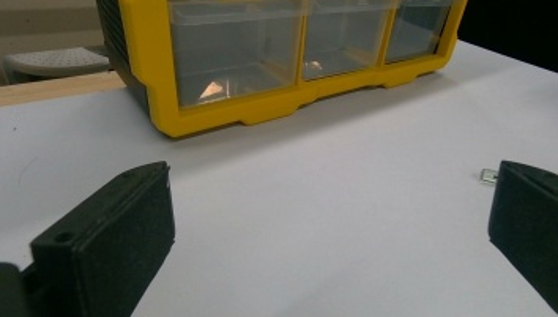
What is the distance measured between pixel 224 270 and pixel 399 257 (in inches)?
4.04

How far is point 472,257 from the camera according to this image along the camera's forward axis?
206 millimetres

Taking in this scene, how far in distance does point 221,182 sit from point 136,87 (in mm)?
117

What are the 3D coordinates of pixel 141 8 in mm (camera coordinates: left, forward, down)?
(84, 210, -91)

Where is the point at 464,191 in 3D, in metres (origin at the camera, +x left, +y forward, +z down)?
(-0.143, 0.258, 0.026)

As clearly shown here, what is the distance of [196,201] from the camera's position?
229 mm

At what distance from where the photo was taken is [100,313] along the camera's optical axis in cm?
6.5

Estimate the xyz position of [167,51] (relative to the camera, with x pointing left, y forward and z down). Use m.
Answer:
(0.075, 0.232, -0.072)

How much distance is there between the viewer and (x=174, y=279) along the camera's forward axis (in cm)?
18.1

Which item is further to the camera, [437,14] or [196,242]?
[437,14]

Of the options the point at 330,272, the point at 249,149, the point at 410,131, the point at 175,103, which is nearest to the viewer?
the point at 330,272

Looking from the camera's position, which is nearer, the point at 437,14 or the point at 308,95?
the point at 308,95

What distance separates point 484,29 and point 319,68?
0.727 metres

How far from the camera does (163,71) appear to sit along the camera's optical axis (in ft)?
0.779

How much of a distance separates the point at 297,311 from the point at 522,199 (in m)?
0.128

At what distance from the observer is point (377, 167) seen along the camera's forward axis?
0.274 m

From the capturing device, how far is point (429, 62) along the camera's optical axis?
1.398 ft

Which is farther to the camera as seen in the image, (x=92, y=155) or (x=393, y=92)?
(x=393, y=92)

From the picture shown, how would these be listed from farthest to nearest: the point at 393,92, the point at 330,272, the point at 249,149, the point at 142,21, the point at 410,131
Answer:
the point at 393,92, the point at 410,131, the point at 249,149, the point at 142,21, the point at 330,272

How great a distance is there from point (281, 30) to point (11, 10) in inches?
46.98

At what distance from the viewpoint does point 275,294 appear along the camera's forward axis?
0.583ft

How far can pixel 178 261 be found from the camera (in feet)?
0.625

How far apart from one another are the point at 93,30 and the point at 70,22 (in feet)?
0.237
